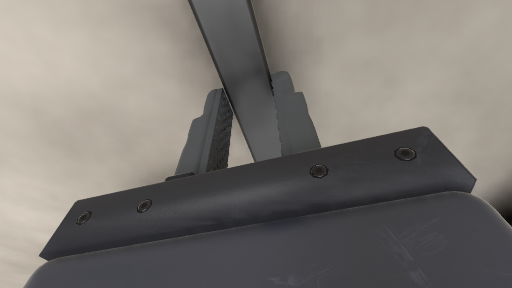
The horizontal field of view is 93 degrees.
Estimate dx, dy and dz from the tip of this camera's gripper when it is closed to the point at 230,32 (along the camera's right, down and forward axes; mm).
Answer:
(-10, -27, -26)

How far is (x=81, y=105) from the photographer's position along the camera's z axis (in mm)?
191

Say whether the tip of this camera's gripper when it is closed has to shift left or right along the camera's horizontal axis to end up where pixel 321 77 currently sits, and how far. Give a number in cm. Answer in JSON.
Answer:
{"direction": "right", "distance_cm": 5.2}

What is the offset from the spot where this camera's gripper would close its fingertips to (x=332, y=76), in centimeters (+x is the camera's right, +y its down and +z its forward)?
(6.0, -1.9, 2.7)

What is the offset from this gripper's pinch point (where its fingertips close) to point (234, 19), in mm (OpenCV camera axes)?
(-8, -32, -30)

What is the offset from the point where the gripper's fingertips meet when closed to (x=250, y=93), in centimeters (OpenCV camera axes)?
(0.0, 0.0, -0.3)

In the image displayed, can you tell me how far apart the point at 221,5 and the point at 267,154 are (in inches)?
4.04

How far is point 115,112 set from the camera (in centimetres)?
19.6

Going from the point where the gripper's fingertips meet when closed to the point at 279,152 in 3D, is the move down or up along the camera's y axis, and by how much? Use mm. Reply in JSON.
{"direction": "down", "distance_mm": 38}

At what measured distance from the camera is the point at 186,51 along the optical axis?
166 millimetres

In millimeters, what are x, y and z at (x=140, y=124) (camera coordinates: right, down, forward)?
(-97, -16, 204)

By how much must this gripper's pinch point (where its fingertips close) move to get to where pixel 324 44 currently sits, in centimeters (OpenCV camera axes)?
(5.0, -3.7, 1.2)

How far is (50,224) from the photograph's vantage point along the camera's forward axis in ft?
0.97

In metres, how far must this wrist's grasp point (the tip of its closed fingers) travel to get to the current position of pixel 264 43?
0.04

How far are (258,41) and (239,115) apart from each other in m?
0.05

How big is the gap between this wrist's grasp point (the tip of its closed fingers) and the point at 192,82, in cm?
5.4

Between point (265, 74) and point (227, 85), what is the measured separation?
2.4 cm

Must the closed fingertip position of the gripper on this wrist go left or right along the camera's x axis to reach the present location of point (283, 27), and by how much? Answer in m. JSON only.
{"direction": "right", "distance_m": 0.021}

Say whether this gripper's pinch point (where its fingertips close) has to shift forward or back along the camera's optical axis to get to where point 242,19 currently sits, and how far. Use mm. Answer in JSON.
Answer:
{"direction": "back", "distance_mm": 30}

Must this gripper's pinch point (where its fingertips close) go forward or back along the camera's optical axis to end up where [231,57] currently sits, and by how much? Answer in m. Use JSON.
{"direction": "back", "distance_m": 0.018}
